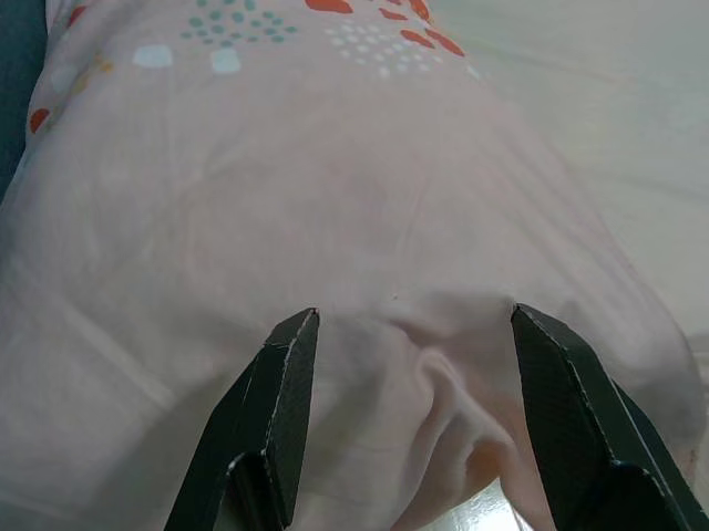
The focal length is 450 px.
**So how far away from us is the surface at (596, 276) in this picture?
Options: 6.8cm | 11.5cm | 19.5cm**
19.5cm

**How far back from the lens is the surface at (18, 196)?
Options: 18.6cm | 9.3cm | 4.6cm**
18.6cm

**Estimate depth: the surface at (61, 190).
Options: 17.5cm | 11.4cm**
17.5cm

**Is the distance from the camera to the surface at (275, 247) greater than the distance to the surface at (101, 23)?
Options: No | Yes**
No

